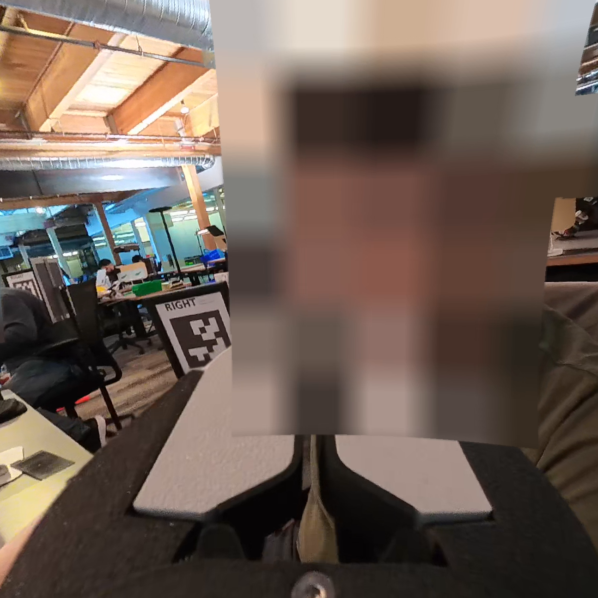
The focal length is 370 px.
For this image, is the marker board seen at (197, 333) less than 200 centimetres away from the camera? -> Yes.
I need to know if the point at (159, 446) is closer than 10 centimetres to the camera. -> Yes.
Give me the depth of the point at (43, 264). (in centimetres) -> 188.2 centimetres.
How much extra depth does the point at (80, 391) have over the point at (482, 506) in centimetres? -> 197.6 centimetres.
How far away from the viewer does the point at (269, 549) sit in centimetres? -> 53.6 centimetres.
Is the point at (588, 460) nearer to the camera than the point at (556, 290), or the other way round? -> The point at (588, 460).
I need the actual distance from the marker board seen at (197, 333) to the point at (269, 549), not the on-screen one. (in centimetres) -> 58.6 centimetres.
